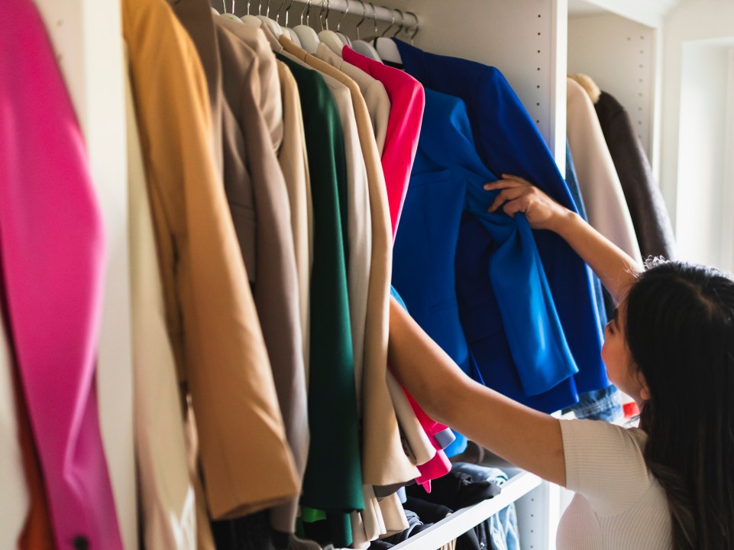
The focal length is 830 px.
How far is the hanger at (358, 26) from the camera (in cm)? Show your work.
Opposite edges: (364, 2), (371, 58)
Physical span ≈ 10.0 cm
Apparent span = √((371 - 364)² + (58 - 2)²) = 56 px
Depth = focal length × physical span / apparent span = 830 × 10.0 / 56 = 148.2 cm
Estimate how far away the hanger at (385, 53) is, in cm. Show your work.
Opposite edges: (388, 7), (388, 64)
Physical span ≈ 10.7 cm
Apparent span = 64 - 7 = 57 px
Depth = focal length × physical span / apparent span = 830 × 10.7 / 57 = 155.8 cm
